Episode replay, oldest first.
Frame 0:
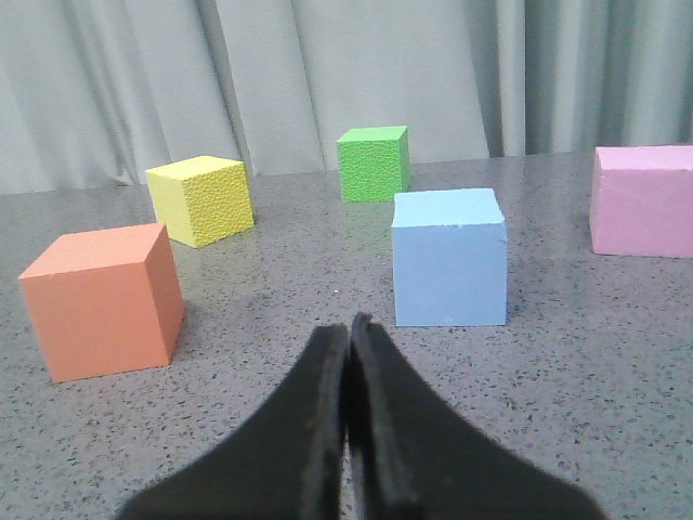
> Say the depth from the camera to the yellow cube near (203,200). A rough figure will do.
It's 44 cm away.
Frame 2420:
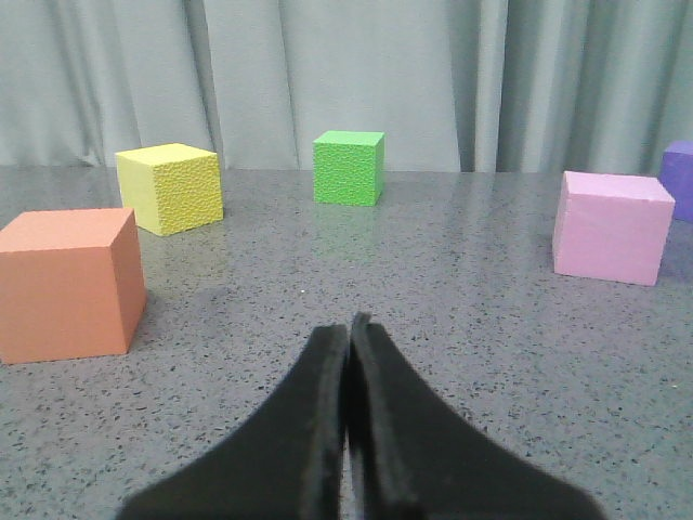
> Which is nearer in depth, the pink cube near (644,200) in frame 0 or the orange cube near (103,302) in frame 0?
The orange cube, I think.
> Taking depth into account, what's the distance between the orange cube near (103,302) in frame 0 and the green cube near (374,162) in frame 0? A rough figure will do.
Somewhere around 29 cm.
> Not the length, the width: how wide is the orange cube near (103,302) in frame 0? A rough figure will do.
Something like 8 cm.
